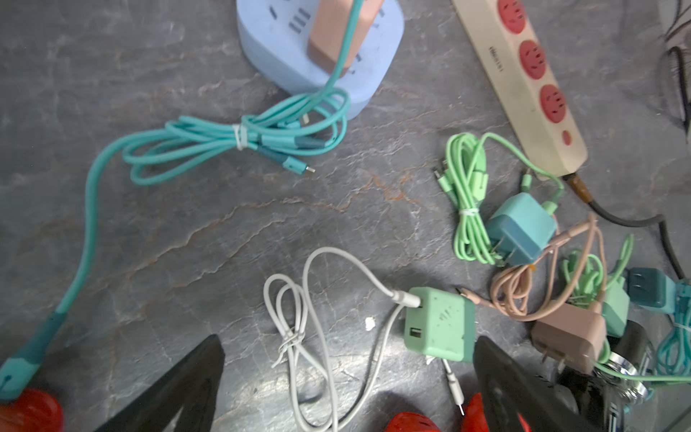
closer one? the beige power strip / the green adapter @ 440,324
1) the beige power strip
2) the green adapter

2

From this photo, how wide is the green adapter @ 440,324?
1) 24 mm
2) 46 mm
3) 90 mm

2

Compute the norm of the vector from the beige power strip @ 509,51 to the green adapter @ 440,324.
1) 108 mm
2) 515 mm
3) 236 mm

3

